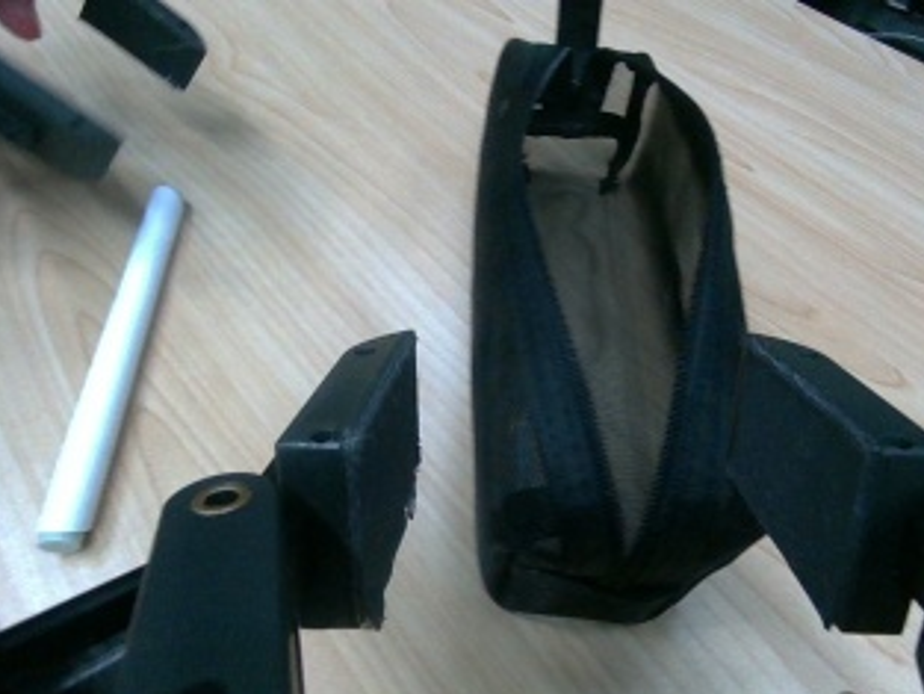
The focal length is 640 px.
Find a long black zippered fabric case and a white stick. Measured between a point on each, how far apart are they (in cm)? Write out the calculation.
Long black zippered fabric case: pixel (612, 512), depth ≈ 13.4 cm
White stick: pixel (90, 444), depth ≈ 19.0 cm
Gap in the image plane ≈ 14.7 cm
Depth gap = 19.0 − 13.4 = 5.6 cm
Distance = √(gap in the image plane² + depth gap²) = √(14.7² + 5.6²) = 15.7 cm
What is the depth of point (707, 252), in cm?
16.6
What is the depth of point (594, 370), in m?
0.231
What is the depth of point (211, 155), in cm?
28.6
